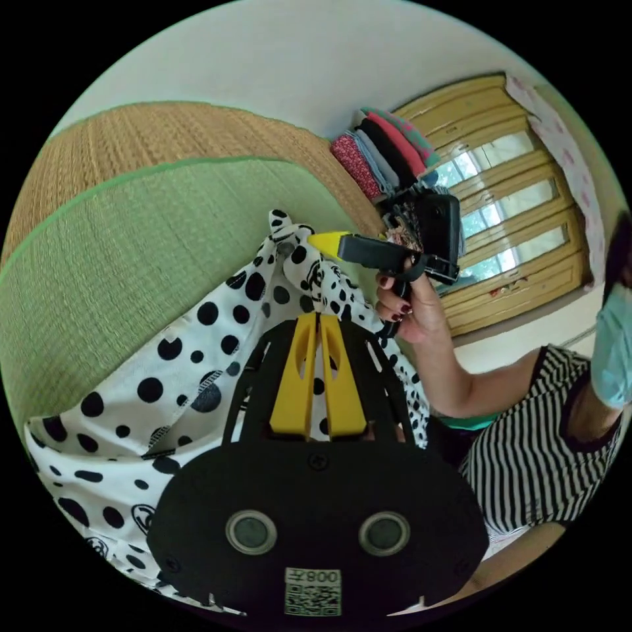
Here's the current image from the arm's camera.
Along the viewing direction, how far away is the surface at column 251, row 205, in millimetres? Around 213 millimetres.
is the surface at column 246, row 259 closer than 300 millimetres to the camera Yep.
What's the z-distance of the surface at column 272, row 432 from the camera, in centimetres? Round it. Around 6 centimetres.
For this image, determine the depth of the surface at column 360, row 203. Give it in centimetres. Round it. Around 58 centimetres.
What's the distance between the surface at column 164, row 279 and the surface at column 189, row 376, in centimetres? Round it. Around 8 centimetres.
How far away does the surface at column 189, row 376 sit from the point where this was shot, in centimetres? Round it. Around 11 centimetres.
